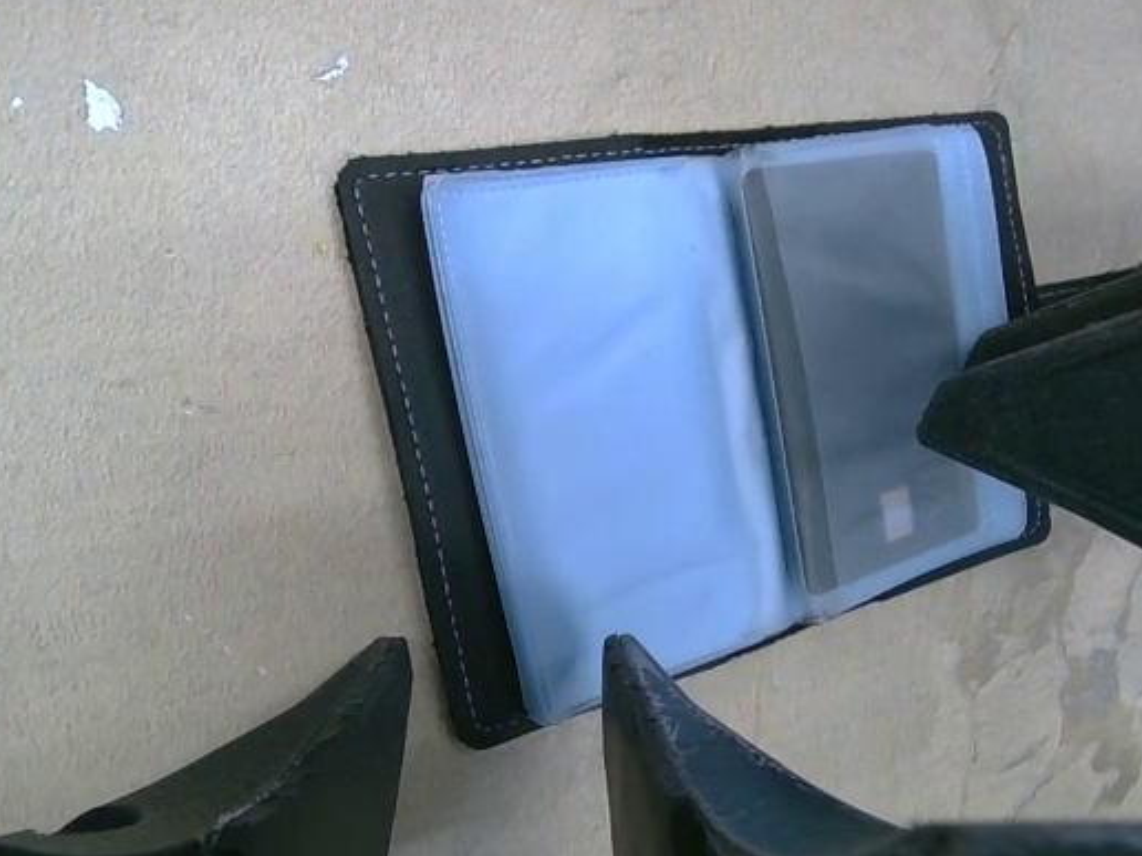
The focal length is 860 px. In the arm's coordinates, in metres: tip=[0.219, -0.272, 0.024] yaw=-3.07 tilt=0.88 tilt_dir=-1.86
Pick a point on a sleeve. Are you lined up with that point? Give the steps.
Sleeve: pixel (873, 372)
Where the gripper would land, going straight down: (493, 651)
Error right in the picture ≈ 0.080 m
Error up in the picture ≈ 0.053 m
Picture right, in the arm's axes = (cos(yaw), sin(yaw)) = (cos(-3.07), sin(-3.07)) = (-0.997, -0.072)
Picture up, in the arm's axes = (-sin(yaw), cos(yaw)) = (0.072, -0.997)
Move = error right × picture right + error up × picture up = 0.080 × (-0.997, -0.072) + 0.053 × (0.072, -0.997) = (-0.076, -0.059) m
Goal = tip + move = (0.219, -0.272) + (-0.076, -0.059) = (0.143, -0.331) m
Distance to move = √((-0.076)² + (-0.059)²) = 0.096 m
Lined up (within 0.02 m)? 0.096 ≥ 0.02, so no
